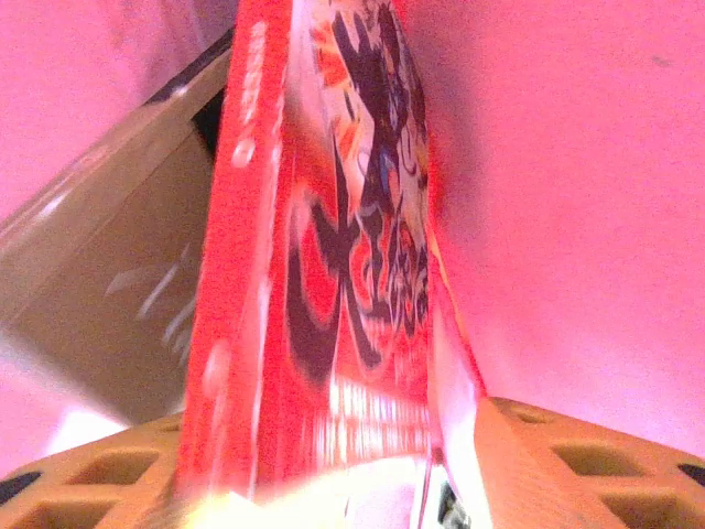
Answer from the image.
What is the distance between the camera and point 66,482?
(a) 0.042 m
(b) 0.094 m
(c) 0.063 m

c

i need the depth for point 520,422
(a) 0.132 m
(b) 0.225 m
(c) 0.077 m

c

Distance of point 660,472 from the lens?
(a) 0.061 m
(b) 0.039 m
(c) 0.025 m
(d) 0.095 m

a

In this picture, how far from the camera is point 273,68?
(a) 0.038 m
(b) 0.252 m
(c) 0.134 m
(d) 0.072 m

d

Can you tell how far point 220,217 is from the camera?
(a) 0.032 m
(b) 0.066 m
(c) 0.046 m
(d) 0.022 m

b

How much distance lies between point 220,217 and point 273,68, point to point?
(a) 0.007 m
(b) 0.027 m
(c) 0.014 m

b

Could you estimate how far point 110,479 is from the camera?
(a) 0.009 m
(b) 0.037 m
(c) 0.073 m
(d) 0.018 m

c

